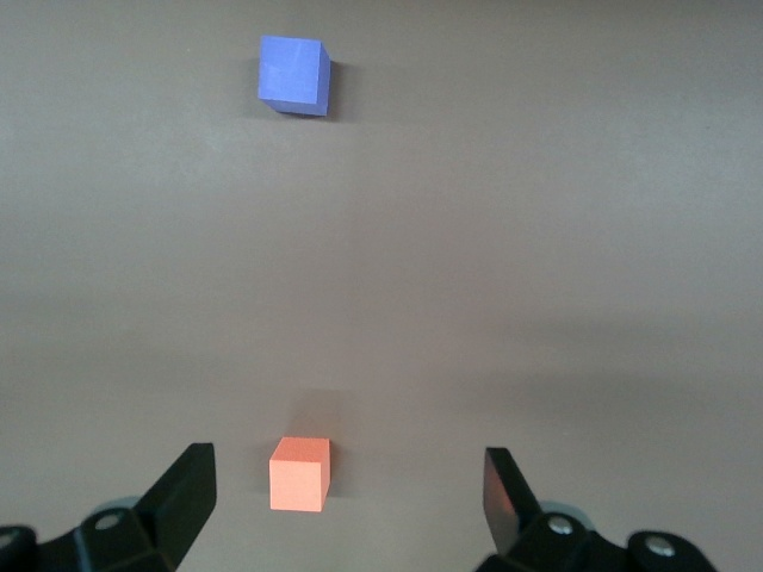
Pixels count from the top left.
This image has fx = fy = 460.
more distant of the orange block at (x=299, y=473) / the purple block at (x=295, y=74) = the orange block
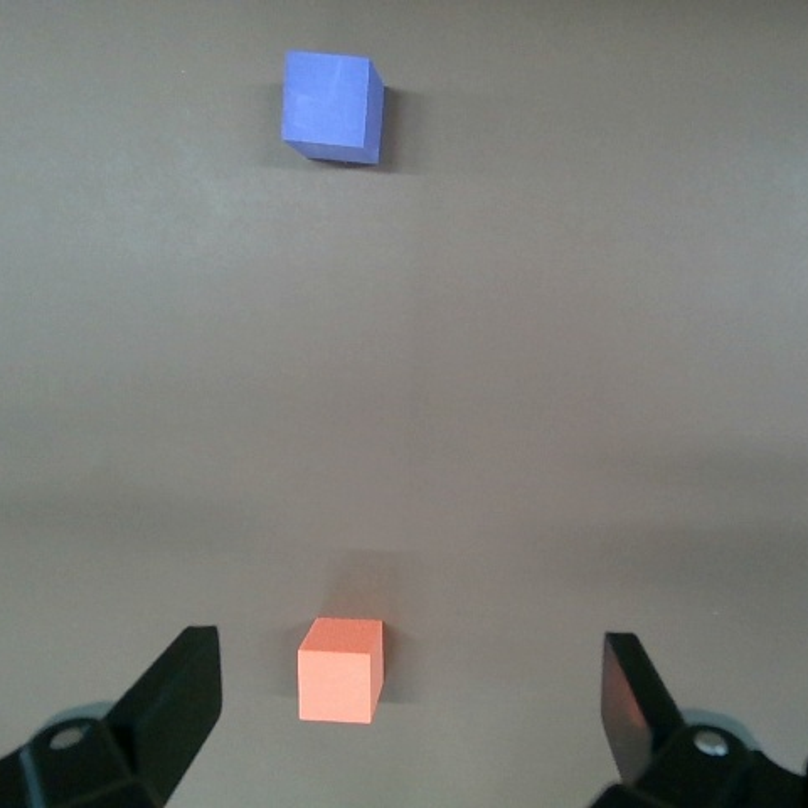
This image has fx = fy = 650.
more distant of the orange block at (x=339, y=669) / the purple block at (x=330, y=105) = the orange block
